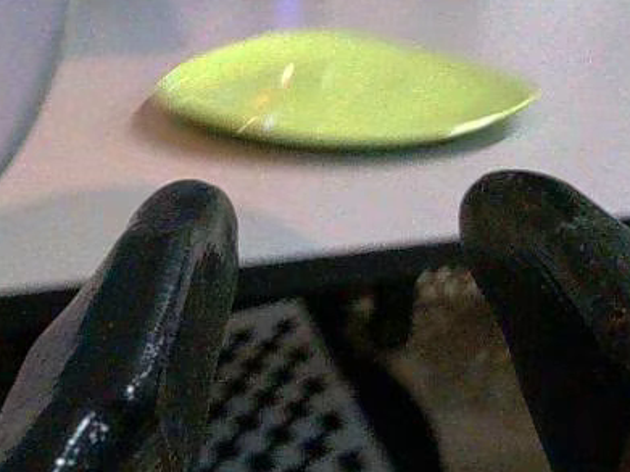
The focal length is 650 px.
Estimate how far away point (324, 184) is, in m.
0.310
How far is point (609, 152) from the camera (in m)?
0.352
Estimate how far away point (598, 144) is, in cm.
36.1
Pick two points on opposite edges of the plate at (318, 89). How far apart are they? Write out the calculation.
Real span ≈ 23.0 cm
Edge pixels: (157, 89), (534, 89)
Span in the image = 534 − 157 = 377 px
